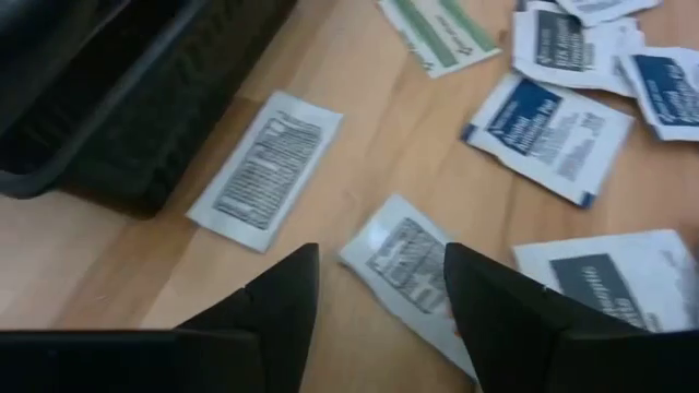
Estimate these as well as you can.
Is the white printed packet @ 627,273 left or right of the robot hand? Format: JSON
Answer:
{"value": "right"}
